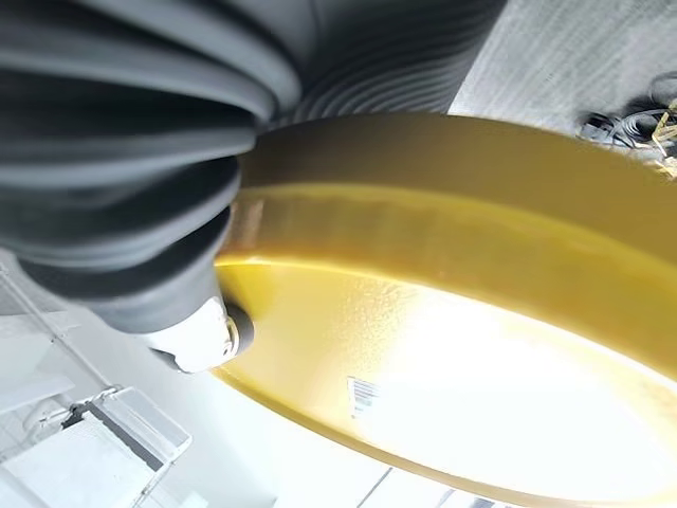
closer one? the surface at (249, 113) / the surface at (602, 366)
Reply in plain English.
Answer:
Of the surface at (249, 113) and the surface at (602, 366), the one in front from the camera's view is the surface at (249, 113).
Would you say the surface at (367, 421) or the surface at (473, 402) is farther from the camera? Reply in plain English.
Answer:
Depth comparison of the surface at (367, 421) and the surface at (473, 402): the farther is the surface at (367, 421).
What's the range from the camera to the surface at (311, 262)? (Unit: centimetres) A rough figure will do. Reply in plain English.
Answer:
The camera is separated from the surface at (311, 262) by 6 cm.
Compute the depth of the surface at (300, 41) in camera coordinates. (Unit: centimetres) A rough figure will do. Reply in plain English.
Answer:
The camera is separated from the surface at (300, 41) by 6 cm.
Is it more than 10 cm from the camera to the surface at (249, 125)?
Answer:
no
